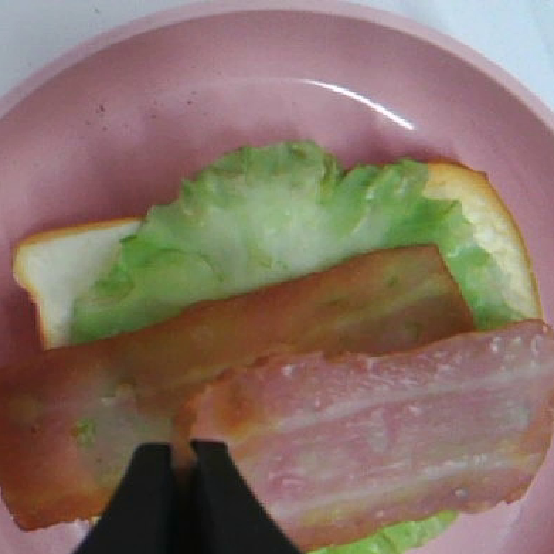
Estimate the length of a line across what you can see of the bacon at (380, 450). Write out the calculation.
Real size ≈ 3.9 cm
Endpoints: (367, 356), (391, 521)
Size in the image = √((391 − 367)² + (521 − 356)²) = 167 px
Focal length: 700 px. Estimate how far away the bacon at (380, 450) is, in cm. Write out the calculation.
Distance = focal length × real size ÷ size in the image = 700 × 3.9 ÷ 167 = 16.3 cm
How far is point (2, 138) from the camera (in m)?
0.166
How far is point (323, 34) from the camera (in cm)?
17.4
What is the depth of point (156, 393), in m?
0.165
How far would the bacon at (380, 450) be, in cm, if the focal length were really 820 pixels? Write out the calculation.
Distance = focal length × real size ÷ size in the image = 820 × 3.9 ÷ 167 = 19.1 cm
